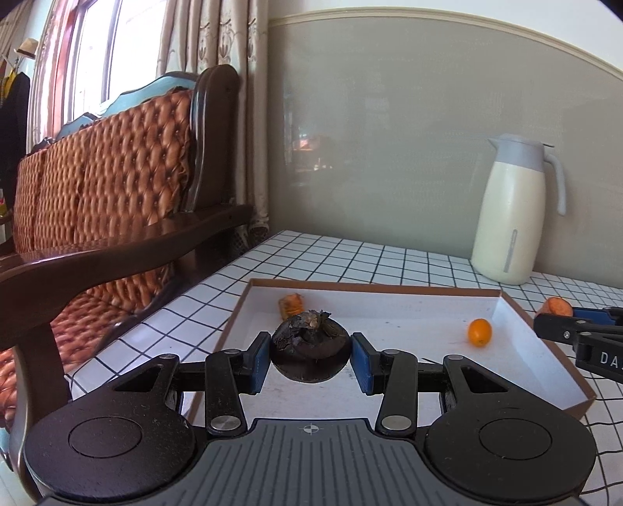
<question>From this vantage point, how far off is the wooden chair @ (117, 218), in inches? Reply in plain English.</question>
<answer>The range from the camera to the wooden chair @ (117, 218) is 23.3 in.</answer>
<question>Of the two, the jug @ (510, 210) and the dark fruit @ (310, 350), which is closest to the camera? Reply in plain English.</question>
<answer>Of the dark fruit @ (310, 350) and the jug @ (510, 210), the one nearer the lens is the dark fruit.</answer>
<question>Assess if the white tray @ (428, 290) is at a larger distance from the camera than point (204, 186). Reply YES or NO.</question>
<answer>NO</answer>
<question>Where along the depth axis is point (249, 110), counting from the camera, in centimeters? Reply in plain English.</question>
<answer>The camera sees point (249, 110) at a depth of 59.6 cm.</answer>
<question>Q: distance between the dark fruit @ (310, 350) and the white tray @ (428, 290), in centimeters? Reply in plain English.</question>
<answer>The segment joining the dark fruit @ (310, 350) and the white tray @ (428, 290) has a length of 24.8 cm.</answer>
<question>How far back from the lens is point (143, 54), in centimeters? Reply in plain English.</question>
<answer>The depth of point (143, 54) is 78.9 cm.</answer>
